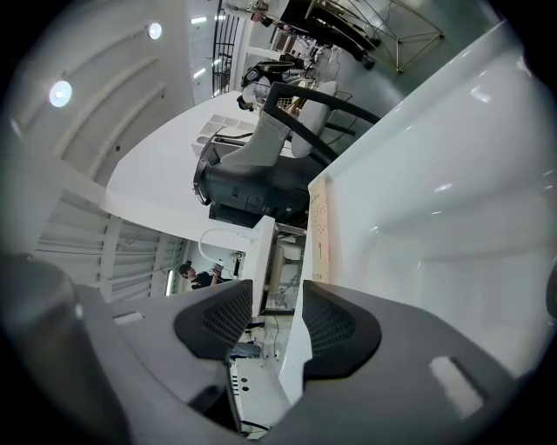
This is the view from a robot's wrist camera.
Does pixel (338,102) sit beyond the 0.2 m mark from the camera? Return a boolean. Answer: True
